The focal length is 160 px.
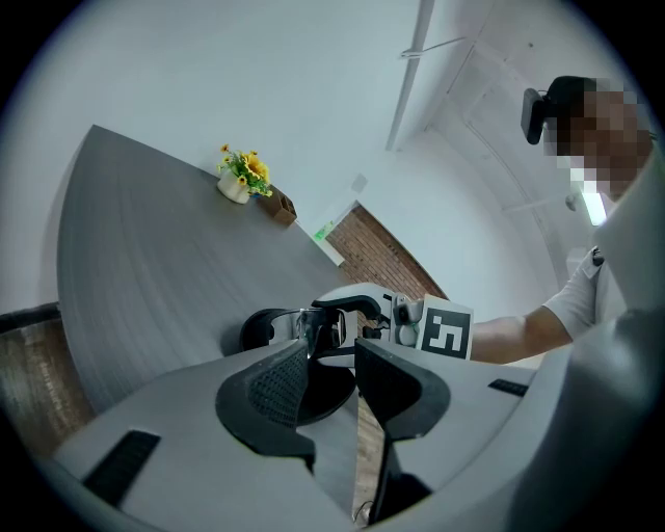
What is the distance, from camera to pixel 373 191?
1.78m

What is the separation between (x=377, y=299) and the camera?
20.7 centimetres

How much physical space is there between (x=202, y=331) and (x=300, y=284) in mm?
309

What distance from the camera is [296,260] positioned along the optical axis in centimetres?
55.9

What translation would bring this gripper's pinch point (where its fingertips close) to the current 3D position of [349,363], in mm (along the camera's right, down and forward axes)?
(18, 68, 67)

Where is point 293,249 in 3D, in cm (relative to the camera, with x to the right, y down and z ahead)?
(-14.2, -6.2, 62.1)

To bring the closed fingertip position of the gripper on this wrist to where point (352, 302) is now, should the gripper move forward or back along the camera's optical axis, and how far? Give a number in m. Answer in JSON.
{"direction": "forward", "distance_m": 0.107}

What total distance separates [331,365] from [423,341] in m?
0.11

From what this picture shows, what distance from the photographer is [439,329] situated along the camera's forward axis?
14.9cm

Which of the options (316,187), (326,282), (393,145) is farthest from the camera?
(393,145)

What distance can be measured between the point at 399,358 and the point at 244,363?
0.08 metres

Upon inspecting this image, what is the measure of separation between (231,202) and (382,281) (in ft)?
6.42

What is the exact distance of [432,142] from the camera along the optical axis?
1.55 metres

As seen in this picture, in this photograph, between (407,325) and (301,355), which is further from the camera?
(407,325)

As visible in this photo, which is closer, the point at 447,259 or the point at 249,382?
the point at 249,382

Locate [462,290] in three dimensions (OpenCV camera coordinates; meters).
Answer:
(1.808, 0.339, 1.740)

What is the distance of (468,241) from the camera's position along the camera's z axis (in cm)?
164.5

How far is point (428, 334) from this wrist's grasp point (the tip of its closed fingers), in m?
0.12

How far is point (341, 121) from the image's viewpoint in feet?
2.38

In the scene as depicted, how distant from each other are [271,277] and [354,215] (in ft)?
6.12

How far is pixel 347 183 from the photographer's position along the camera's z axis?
1.60 meters

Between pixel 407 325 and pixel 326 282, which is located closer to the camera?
pixel 407 325

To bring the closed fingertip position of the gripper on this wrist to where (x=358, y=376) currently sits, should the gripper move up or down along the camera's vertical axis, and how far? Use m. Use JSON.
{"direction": "down", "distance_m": 0.030}

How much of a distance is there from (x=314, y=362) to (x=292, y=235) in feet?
2.26

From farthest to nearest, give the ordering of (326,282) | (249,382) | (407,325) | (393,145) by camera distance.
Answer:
(393,145)
(326,282)
(407,325)
(249,382)

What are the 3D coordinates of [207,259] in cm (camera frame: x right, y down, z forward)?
(-19.4, -1.0, 21.5)

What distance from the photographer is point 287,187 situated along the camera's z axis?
926mm
